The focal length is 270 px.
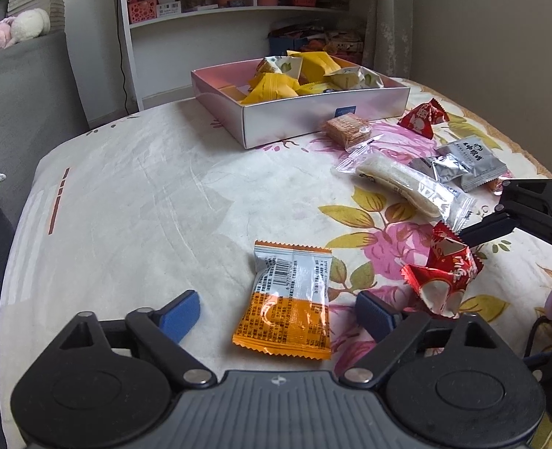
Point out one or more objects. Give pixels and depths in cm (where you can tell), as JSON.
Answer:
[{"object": "orange-and-white snack packet", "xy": [290, 298], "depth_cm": 14.2}, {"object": "long clear rice-cracker pack", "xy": [407, 185]}, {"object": "grey sofa", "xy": [26, 92]}, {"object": "brown cracker pack", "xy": [348, 129], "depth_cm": 25.9}]

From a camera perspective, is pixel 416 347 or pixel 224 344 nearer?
pixel 416 347

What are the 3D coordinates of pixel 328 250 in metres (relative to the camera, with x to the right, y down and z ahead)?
(0.034, 0.017, 0.174)

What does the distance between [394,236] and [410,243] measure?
1.3 cm

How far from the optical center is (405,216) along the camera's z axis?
0.662 ft

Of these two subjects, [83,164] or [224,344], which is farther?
[83,164]

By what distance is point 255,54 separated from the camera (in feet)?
3.671

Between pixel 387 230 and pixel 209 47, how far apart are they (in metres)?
1.186

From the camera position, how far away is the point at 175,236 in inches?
7.33

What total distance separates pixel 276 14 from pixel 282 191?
1.235 m

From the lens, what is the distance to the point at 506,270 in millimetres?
160

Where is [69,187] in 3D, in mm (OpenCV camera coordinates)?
(-217, -41, 226)

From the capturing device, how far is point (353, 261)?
0.173m

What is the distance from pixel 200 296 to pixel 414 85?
0.600 meters

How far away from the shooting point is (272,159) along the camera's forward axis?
252 millimetres

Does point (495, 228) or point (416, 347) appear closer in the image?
point (416, 347)

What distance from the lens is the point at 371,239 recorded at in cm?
18.5

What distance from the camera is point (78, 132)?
2.326 feet
